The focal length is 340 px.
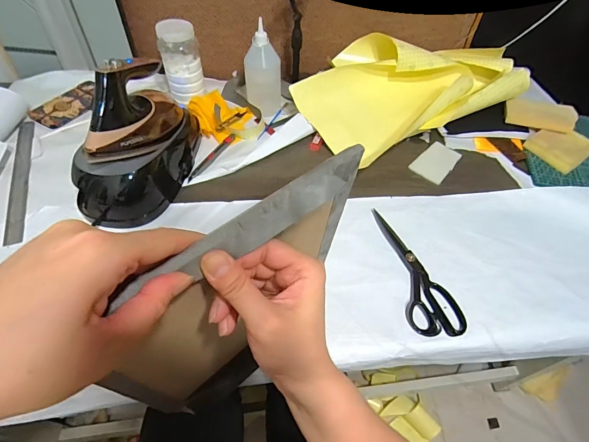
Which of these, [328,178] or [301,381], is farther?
[328,178]

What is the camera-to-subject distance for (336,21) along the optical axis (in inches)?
32.13

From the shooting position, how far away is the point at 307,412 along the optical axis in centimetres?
25.9

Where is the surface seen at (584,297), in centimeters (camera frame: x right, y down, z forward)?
(47.4, 12.5, 52.6)

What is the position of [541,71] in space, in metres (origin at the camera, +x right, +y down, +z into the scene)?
(0.778, -0.471, 1.023)

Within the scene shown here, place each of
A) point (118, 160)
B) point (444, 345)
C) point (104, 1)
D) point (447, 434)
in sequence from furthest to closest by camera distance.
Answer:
1. point (447, 434)
2. point (104, 1)
3. point (118, 160)
4. point (444, 345)

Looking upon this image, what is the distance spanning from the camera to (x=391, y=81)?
797 mm

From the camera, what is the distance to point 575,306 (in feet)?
1.719

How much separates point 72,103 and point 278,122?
1.515ft

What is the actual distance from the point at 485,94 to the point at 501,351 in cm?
56.4

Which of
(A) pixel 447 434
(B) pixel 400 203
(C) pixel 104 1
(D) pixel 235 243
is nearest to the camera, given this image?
(D) pixel 235 243

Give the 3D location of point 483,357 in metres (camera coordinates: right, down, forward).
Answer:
(0.289, 0.208, 0.504)

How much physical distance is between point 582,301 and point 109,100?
2.653ft

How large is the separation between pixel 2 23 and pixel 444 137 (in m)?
1.033

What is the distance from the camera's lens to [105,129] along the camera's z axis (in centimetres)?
54.3

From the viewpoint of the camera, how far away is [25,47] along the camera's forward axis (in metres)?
0.845

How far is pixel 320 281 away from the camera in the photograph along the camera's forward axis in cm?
25.3

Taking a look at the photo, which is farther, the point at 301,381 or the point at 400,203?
the point at 400,203

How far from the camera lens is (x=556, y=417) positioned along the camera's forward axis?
3.470 feet

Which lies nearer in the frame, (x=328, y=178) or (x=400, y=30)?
(x=328, y=178)

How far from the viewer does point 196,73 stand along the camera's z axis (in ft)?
2.465

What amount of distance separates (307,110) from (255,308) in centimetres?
59.6

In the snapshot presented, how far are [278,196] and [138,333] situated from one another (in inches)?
4.73
